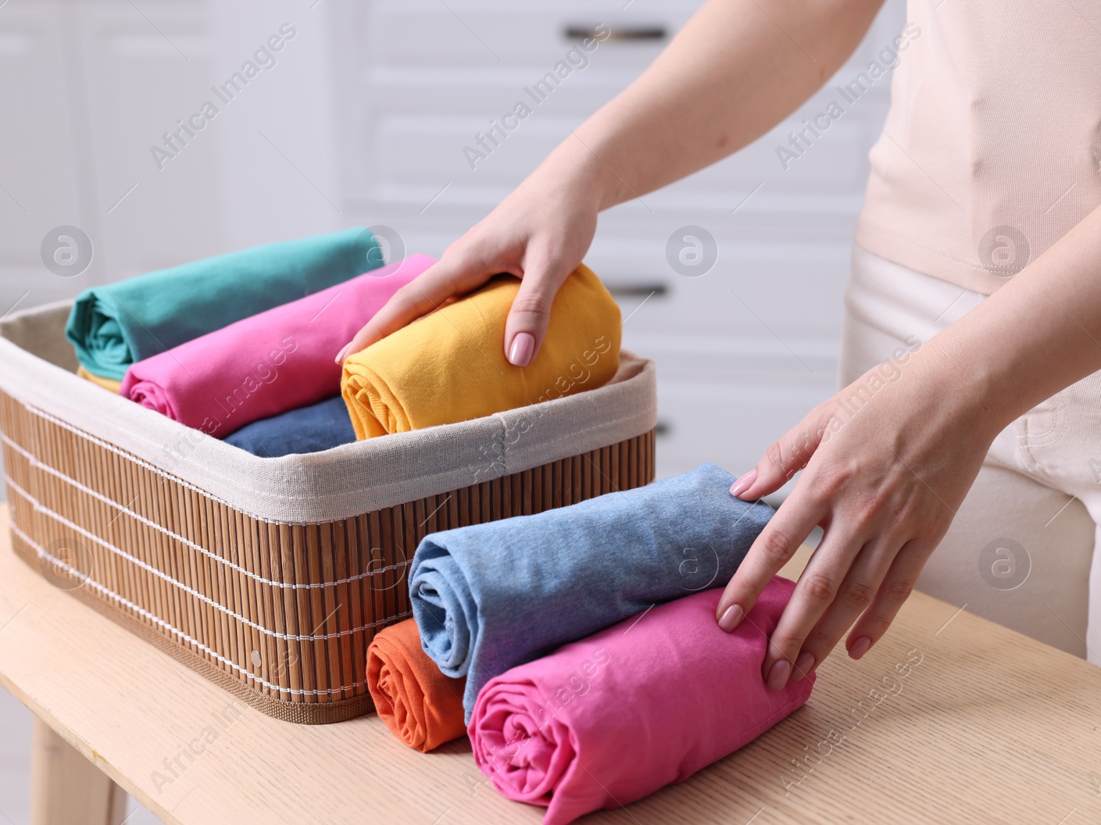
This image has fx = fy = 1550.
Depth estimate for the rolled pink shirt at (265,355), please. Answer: 90.2 cm
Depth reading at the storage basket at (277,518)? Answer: 78.1 cm
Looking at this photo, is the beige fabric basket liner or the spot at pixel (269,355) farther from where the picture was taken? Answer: the spot at pixel (269,355)
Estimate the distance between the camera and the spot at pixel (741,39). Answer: 101.2 cm
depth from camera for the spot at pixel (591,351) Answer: 90.6 cm
